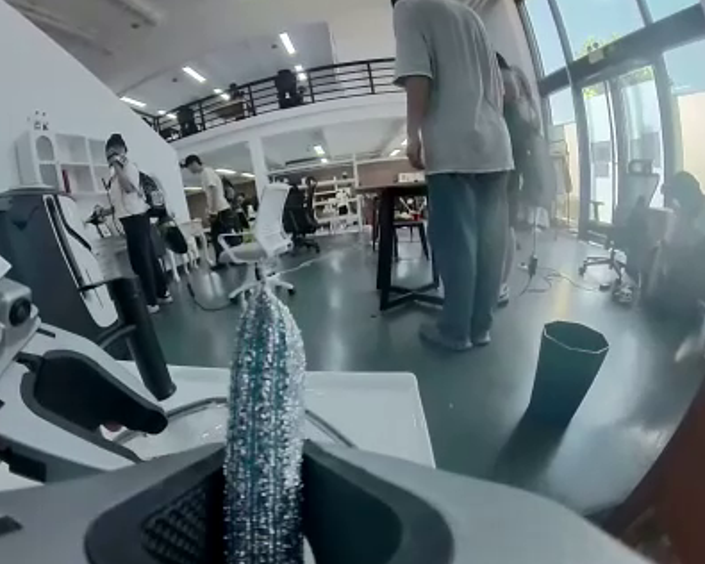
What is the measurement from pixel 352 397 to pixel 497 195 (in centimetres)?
116.8

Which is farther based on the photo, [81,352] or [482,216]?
[482,216]

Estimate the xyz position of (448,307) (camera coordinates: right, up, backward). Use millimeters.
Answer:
(475, -121, -1335)

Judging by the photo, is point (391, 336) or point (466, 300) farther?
point (391, 336)

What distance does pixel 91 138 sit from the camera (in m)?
1.81

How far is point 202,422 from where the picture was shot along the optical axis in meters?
0.26

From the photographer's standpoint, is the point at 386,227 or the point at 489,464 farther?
the point at 386,227

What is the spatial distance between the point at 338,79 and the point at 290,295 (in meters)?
5.43

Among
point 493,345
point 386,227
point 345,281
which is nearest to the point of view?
point 493,345

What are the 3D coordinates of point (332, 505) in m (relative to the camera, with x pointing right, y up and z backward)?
(-0.002, -0.069, -0.068)

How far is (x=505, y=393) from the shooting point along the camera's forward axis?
1.05 metres

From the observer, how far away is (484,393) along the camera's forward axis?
1.06 m

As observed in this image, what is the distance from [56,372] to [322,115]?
6365 millimetres

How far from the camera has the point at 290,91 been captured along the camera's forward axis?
520.7 centimetres

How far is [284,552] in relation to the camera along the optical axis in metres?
0.06

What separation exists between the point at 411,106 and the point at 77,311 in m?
1.76

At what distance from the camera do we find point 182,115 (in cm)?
488.4

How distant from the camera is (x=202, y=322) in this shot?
185.7cm

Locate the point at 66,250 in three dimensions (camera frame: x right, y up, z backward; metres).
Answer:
(-1.347, 0.192, -0.819)

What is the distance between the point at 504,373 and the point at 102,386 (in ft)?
4.61

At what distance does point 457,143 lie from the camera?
1020 millimetres

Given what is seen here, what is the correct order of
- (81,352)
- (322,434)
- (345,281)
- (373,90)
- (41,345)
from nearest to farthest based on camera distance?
(41,345) < (81,352) < (322,434) < (345,281) < (373,90)

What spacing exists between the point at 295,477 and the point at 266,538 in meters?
0.02
